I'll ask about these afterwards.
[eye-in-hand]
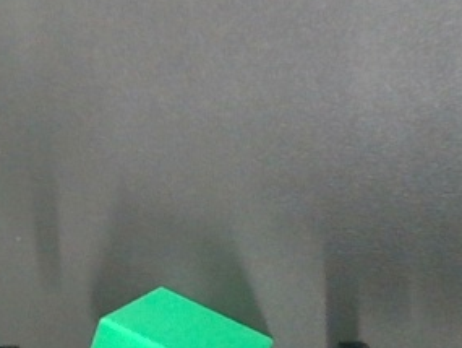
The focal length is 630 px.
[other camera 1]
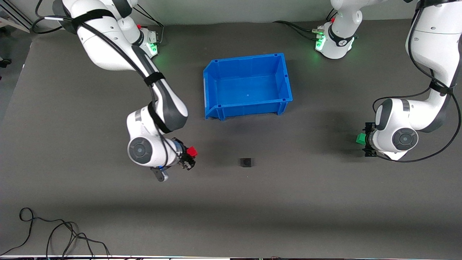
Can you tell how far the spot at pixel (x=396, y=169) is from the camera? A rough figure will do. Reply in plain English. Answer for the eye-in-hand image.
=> The spot at pixel (x=396, y=169) sits about 16 centimeters away.
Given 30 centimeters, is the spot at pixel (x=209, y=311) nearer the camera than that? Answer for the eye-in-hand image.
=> yes
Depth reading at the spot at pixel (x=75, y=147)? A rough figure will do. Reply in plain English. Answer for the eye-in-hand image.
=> Depth: 18 centimeters.
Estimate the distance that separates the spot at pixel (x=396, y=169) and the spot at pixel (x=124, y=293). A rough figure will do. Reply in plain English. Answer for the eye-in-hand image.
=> ~8 centimeters
